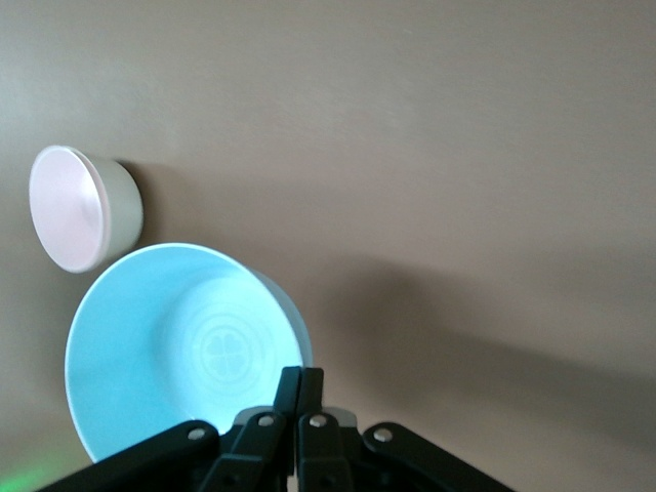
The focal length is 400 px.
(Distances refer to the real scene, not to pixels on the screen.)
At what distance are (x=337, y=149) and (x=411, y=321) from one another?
13.9 cm

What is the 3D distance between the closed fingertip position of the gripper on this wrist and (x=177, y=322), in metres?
0.089

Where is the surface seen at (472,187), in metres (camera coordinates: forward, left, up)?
(0.258, -0.092, 0.039)

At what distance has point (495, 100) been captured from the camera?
0.243 meters

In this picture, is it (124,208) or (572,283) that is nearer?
(572,283)

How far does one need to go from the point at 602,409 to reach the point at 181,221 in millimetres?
365

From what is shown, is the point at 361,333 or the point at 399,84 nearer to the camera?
the point at 399,84

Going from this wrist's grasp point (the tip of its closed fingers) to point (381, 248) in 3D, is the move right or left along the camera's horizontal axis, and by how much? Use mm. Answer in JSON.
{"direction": "right", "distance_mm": 49}

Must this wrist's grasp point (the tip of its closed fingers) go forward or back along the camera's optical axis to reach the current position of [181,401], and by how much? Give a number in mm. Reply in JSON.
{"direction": "forward", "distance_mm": 48}

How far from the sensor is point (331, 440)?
109 millimetres

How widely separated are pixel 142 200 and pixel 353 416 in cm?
35.4

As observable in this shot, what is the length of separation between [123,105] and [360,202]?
276 millimetres

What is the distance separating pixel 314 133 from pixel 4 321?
58.7cm

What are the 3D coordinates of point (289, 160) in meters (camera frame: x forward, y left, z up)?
(0.318, 0.033, 0.070)

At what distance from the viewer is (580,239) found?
23.4 centimetres

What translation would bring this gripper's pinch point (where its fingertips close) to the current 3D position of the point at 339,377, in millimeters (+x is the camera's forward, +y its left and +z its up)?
(163, -18, -48)

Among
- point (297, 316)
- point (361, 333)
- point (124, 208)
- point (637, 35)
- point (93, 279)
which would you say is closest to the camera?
point (297, 316)

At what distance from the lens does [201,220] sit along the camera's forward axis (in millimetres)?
372

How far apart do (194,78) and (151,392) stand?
0.269 meters

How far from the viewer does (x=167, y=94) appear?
367mm

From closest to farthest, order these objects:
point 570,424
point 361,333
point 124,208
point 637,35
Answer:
point 637,35 → point 570,424 → point 361,333 → point 124,208

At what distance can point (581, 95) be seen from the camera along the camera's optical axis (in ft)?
0.731

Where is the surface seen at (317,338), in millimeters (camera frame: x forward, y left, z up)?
(332, 11, -76)

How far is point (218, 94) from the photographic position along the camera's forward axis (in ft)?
1.117

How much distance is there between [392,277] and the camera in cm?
29.3

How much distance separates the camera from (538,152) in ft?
0.778

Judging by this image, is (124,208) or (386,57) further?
(124,208)
